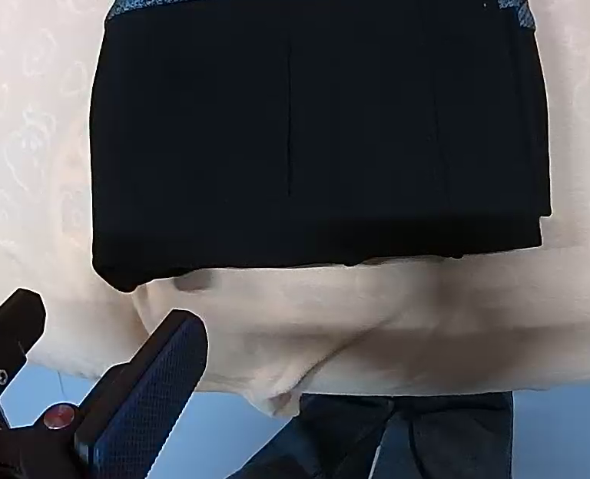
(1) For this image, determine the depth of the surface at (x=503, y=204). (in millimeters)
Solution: 206 mm
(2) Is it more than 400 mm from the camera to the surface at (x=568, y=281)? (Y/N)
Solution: N
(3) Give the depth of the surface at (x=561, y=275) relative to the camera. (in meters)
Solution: 0.270 m
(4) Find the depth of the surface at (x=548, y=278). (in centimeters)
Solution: 27.3 cm
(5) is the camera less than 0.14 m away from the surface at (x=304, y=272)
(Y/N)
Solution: N
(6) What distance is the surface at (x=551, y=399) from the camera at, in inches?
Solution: 30.5 in
